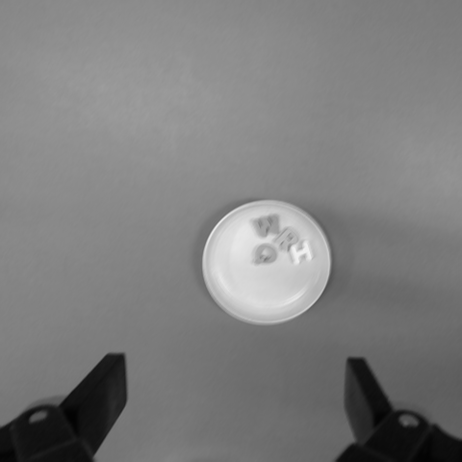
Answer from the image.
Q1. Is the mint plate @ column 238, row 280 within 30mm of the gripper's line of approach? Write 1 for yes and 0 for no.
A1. 0

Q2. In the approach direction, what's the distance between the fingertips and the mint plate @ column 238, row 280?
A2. 442mm ahead.

